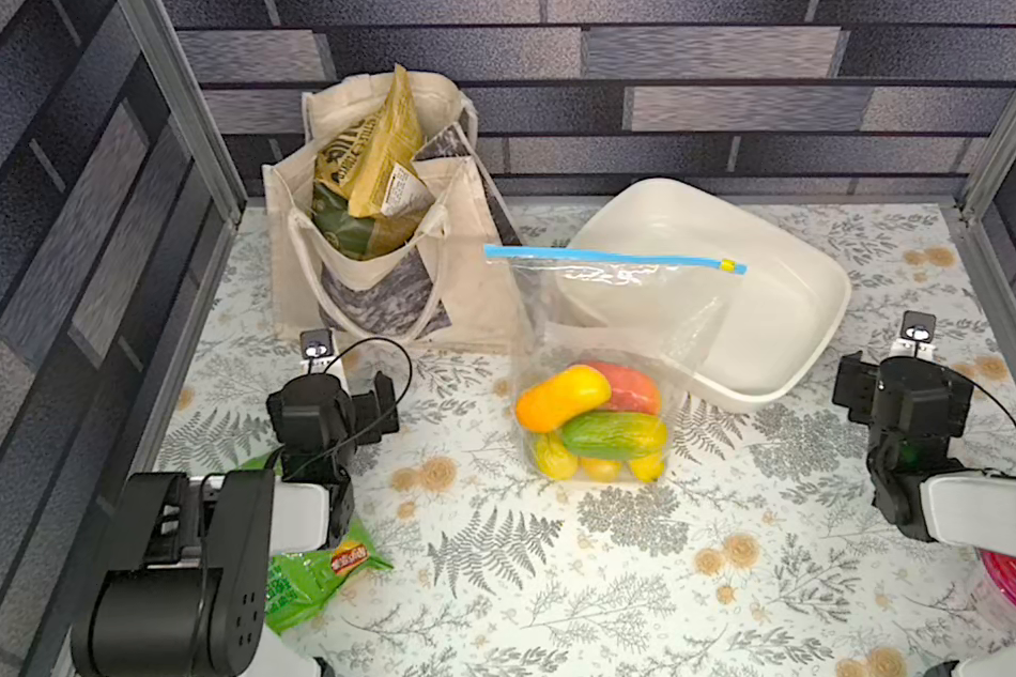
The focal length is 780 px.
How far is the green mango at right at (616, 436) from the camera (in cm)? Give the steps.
Opposite edges: (563, 436), (668, 436)
Physical size ≈ 11.9 cm
Size in pixels = 668 - 563 = 105 px
Depth = focal length · physical size / size in pixels = 780 · 11.9 / 105 = 88.4 cm
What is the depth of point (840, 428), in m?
0.987
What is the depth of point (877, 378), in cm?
75.8
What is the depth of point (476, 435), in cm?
98.4
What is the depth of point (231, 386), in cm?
102.3
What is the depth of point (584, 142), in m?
1.195
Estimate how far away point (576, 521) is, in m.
0.911
